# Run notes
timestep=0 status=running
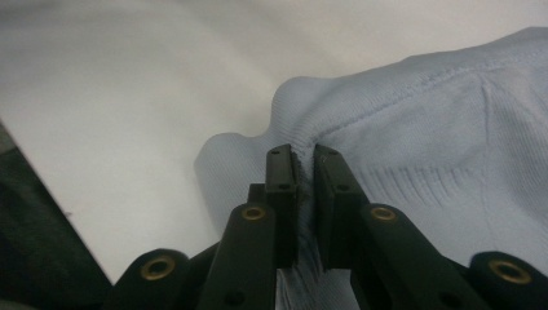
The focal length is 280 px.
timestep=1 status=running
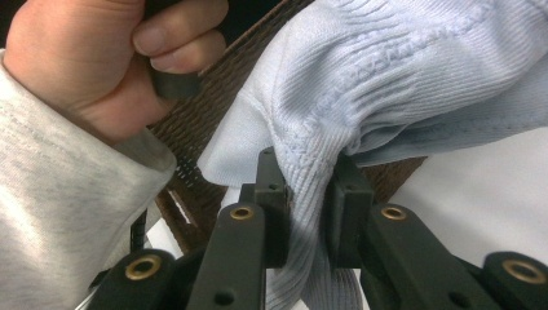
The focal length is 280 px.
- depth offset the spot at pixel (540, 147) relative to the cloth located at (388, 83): 18.2 centimeters
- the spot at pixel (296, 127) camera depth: 8.2 centimeters
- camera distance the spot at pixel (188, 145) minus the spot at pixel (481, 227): 16.7 centimeters
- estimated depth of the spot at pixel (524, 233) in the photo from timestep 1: 23.4 centimeters
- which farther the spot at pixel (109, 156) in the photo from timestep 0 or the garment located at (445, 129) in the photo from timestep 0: the spot at pixel (109, 156) in the photo from timestep 0
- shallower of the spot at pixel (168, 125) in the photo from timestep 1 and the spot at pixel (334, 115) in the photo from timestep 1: the spot at pixel (334, 115) in the photo from timestep 1
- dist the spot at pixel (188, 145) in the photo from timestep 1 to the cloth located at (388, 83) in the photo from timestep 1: 37.0 centimeters
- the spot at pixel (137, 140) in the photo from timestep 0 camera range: 15.6 centimeters
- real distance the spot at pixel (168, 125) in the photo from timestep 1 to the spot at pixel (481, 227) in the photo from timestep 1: 37.2 centimeters
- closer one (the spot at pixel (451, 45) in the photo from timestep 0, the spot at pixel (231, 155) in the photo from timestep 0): the spot at pixel (231, 155) in the photo from timestep 0
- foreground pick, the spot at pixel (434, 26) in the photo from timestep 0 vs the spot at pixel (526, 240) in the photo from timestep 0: the spot at pixel (526, 240) in the photo from timestep 0
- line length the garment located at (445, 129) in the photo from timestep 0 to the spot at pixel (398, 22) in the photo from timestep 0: 12.8 centimeters
